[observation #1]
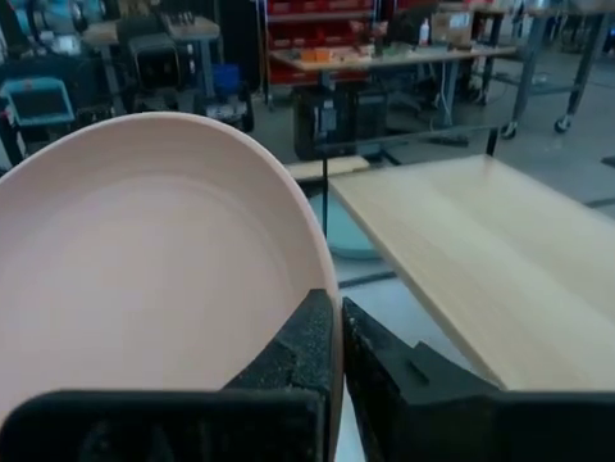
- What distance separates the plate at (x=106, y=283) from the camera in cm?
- 16.7cm, roughly.
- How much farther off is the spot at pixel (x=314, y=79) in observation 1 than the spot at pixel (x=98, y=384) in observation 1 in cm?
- Something like 312.0cm.
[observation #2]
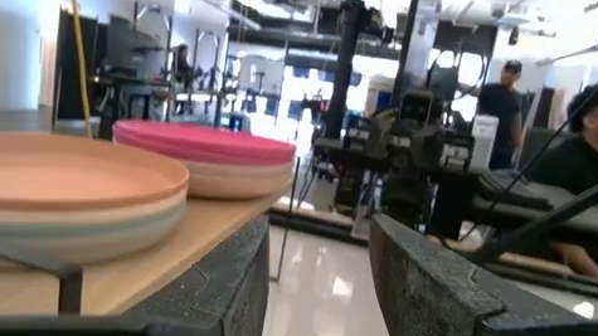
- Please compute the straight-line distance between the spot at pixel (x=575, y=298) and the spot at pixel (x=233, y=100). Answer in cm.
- Around 426.6cm, point to point.
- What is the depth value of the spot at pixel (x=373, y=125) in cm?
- About 61.4cm.
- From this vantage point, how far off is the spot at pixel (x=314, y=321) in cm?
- Roughly 49.1cm from the viewpoint.
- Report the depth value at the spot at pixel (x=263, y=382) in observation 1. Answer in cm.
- It's about 6.1cm away.
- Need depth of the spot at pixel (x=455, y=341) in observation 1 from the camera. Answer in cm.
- Its depth is about 24.0cm.
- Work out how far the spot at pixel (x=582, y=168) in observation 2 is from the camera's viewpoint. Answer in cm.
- Looks like 144.1cm.
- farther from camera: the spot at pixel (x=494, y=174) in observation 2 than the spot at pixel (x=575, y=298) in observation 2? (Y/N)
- Y.
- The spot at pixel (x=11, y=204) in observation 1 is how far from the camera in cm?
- The camera is 16.7cm from the spot at pixel (x=11, y=204) in observation 1.
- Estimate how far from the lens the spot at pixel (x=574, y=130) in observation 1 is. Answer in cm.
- The spot at pixel (x=574, y=130) in observation 1 sits about 351.6cm away.
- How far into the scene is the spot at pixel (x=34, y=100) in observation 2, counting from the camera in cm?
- Roughly 520.1cm.
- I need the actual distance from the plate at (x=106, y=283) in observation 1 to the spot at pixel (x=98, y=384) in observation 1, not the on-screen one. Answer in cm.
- Somewhere around 4.0cm.
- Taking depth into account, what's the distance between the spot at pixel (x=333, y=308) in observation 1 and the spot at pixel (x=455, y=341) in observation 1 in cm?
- Around 17.2cm, point to point.
